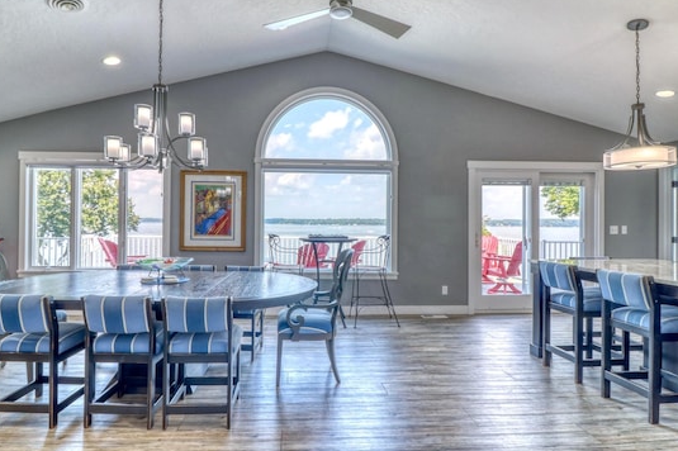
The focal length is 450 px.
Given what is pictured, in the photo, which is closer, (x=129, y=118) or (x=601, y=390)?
(x=601, y=390)

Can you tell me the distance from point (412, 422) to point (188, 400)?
4.89ft

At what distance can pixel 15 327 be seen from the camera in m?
2.51

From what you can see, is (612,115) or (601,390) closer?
(601,390)

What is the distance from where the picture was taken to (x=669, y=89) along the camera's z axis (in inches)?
179

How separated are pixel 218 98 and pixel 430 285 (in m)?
3.66

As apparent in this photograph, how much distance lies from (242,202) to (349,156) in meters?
1.50

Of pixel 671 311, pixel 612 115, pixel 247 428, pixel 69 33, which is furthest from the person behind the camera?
pixel 612 115

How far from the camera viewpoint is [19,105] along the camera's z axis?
5.12 m

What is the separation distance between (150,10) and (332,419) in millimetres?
3573

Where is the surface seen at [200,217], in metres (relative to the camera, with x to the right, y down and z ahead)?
(-1.76, -0.11, 5.63)

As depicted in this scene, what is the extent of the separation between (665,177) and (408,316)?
3895mm

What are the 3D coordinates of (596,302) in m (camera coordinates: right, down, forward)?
(2.08, 0.62, 3.67)

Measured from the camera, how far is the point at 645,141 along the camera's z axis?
3449 millimetres

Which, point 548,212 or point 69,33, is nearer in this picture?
point 69,33

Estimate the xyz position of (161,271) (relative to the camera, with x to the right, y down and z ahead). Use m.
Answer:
(-1.32, 0.34, 3.28)

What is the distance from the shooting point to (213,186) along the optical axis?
5633mm

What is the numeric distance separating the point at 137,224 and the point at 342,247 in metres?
2.67

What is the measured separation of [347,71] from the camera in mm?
5766

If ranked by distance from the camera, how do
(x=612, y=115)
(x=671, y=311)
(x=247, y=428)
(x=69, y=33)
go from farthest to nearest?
1. (x=612, y=115)
2. (x=69, y=33)
3. (x=671, y=311)
4. (x=247, y=428)

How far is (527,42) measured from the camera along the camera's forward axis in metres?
4.33

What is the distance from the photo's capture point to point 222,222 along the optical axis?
565cm

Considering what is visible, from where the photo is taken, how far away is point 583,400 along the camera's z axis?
10.3ft
